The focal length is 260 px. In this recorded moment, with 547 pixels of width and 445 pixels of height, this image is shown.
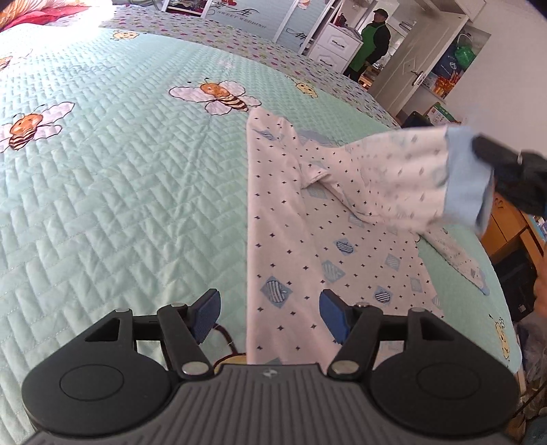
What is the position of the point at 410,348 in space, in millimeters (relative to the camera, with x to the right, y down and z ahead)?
(44, 36, 64)

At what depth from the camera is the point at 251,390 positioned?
0.054 meters

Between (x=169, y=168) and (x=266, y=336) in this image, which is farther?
(x=169, y=168)

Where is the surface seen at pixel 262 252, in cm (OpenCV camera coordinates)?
(-0.6, 1.8, 22.8)

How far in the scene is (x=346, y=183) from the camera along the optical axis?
0.344 m

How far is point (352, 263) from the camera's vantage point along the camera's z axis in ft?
0.894

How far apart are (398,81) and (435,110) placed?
805 mm

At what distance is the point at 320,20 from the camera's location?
1.675 m

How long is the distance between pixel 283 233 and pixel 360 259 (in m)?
0.101

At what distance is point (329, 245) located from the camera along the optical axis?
0.274 m

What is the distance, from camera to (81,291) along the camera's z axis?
0.138 metres

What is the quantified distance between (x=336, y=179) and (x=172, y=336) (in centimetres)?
31.8

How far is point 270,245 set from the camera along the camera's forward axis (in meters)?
0.237

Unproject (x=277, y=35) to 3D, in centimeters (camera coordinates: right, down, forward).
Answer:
(7.9, -176.5, 178.5)

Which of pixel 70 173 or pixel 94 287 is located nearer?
pixel 94 287

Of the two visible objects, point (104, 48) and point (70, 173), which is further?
point (104, 48)

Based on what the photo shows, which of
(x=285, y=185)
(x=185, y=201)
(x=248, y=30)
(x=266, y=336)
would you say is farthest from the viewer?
(x=248, y=30)

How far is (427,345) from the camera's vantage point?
63 mm

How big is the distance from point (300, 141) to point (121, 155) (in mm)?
278

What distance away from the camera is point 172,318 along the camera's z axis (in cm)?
8.9

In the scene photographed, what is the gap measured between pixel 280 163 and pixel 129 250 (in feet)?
0.729

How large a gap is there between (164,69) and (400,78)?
2.891 m

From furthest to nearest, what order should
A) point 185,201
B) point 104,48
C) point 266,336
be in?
point 104,48 → point 185,201 → point 266,336
